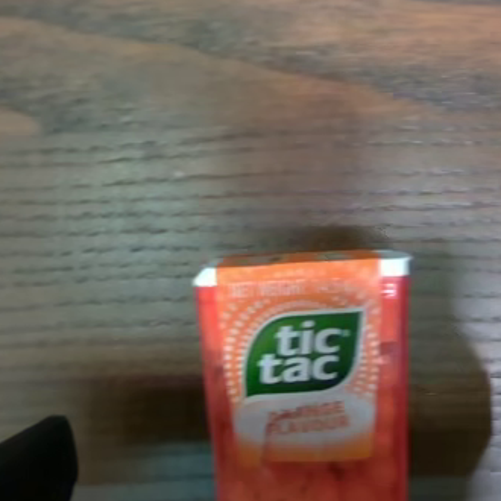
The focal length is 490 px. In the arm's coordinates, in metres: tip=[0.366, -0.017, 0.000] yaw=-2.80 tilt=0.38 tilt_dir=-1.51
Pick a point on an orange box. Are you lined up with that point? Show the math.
Orange box: at (304, 398)
Going straight down, the gripper lands at: (286, 452)
Gap right in the image: about 0.002 m
Gap up in the image: about 0.013 m
Image right, in the arm's axes = (cos(yaw), sin(yaw)) = (cos(-2.80), sin(-2.80)) = (-0.942, -0.335)
Image up, in the arm's axes = (-sin(yaw), cos(yaw)) = (0.335, -0.942)
Move = gap right * image right + gap up * image up = 0.002 * (-0.942, -0.335) + 0.013 * (0.335, -0.942) = (0.002, -0.013) m
Target = tip + move = (0.366, -0.017) + (0.002, -0.013) = (0.368, -0.030) m
Length of the move = sqrt(0.002^2 + (-0.013)^2) = 0.013 m
Lined up (within 0.02 m)? 0.013 < 0.02, so yes
